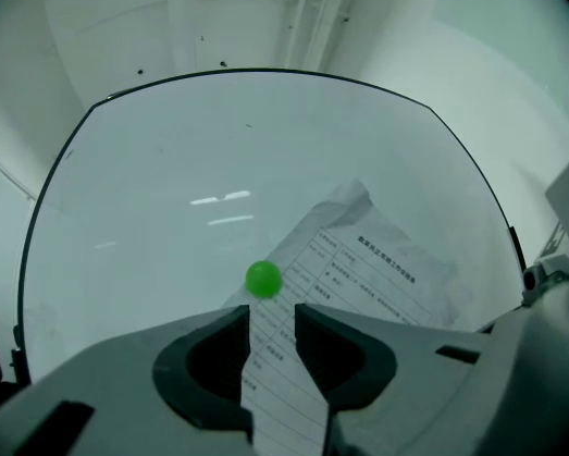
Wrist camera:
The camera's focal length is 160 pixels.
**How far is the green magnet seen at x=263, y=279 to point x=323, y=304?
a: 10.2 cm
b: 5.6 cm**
b: 5.6 cm

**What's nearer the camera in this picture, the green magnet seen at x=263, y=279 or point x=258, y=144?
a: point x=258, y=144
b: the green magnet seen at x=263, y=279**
b: the green magnet seen at x=263, y=279

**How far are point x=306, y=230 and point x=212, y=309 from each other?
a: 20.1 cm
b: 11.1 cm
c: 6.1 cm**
b: 11.1 cm

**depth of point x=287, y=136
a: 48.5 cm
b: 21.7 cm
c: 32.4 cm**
b: 21.7 cm

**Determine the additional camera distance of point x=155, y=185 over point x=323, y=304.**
2.3 cm.

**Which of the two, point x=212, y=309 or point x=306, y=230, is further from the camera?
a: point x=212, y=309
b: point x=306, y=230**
b: point x=306, y=230

